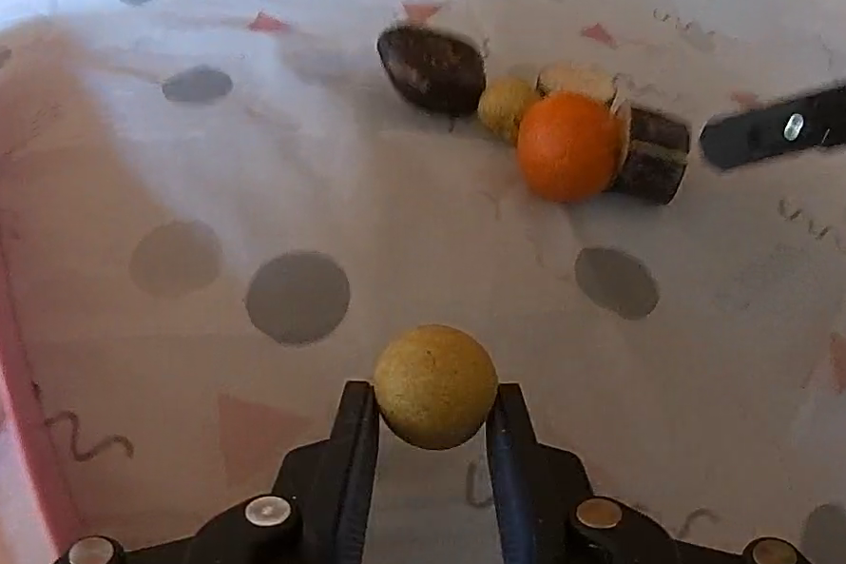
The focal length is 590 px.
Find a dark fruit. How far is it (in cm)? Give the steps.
Location: (435, 70)
Opposite edges: (380, 56), (484, 85)
Size in pixels = √((484 − 380)² + (85 − 56)²) = 108 px
Physical size ≈ 4.4 cm
Distance from the camera = focal length × physical size / size in pixels = 590 × 4.4 / 108 = 24.0 cm
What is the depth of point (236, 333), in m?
0.159
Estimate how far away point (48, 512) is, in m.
0.090
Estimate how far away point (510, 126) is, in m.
0.227
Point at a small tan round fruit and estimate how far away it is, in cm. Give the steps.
Location: (435, 379)
Opposite edges: (391, 429), (478, 342)
Size in pixels = √((478 − 391)² + (429 − 342)²) = 123 px
Physical size ≈ 2.3 cm
Distance from the camera = focal length × physical size / size in pixels = 590 × 2.3 / 123 = 11.0 cm
